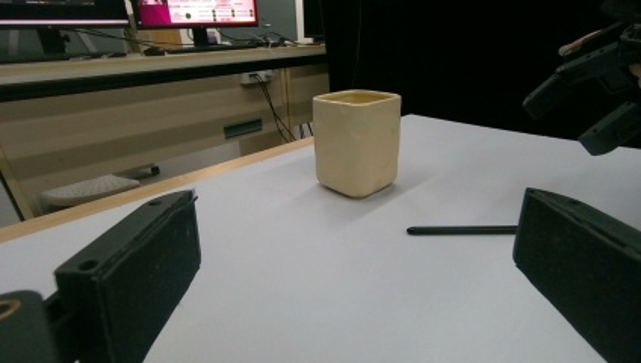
grip width for the cup = 9.6 cm
